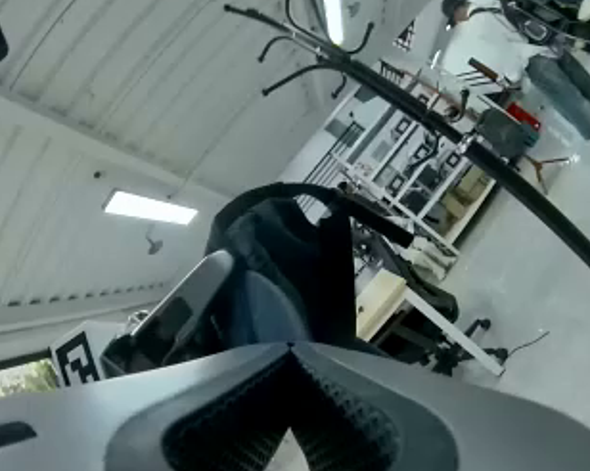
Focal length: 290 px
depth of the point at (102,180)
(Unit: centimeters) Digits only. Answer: 203.8
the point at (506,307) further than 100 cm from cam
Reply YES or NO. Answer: YES
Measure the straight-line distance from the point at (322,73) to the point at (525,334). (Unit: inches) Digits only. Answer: 135.2
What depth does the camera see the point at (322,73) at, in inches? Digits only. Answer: 131.5
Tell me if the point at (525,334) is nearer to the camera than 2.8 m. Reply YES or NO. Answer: YES
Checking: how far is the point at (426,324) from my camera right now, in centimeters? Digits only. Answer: 136.7
